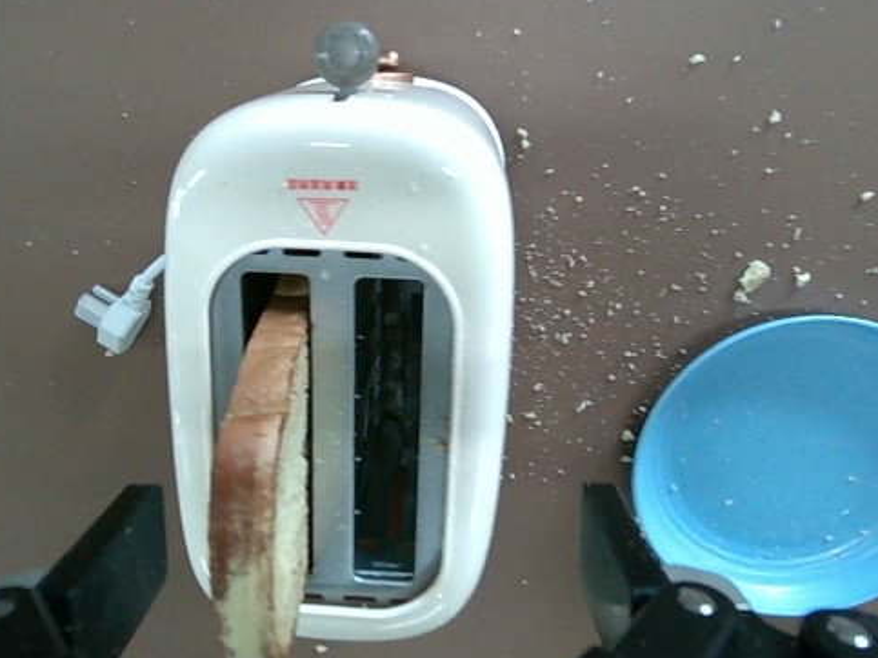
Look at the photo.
Question: Is the bread slice to the gripper's left or to its right?
(A) left
(B) right
Answer: A

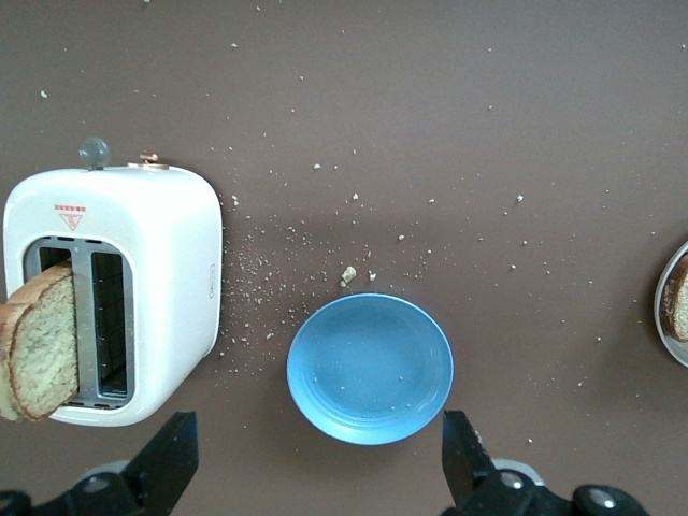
Question: Is the toaster to the gripper's left or to its right?
(A) left
(B) right
Answer: A

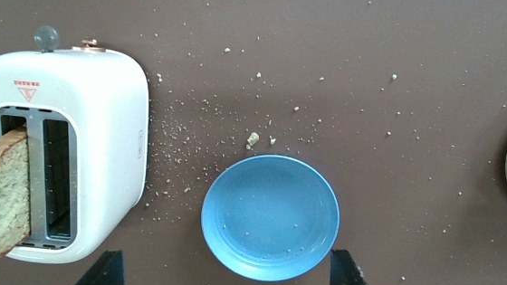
Question: Is the toaster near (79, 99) to the gripper's left or to its right?
(A) left
(B) right
Answer: A

